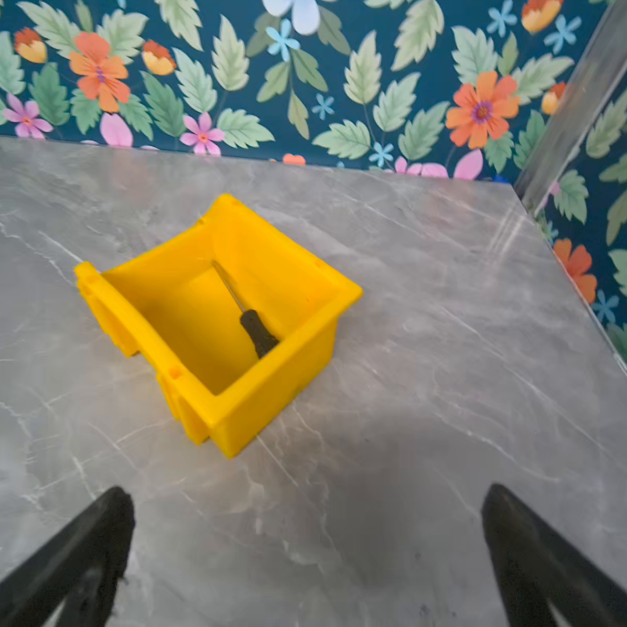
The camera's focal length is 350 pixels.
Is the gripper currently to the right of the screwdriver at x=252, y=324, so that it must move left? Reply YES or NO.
YES.
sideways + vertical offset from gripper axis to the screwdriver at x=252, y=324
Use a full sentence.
It's 3.0 centimetres to the left and 5.4 centimetres down in the gripper's frame.
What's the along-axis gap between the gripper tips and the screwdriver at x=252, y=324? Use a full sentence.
Ignoring sideways offset, the screwdriver at x=252, y=324 is ahead of the fingertips along the tool axis by 18.2 centimetres.
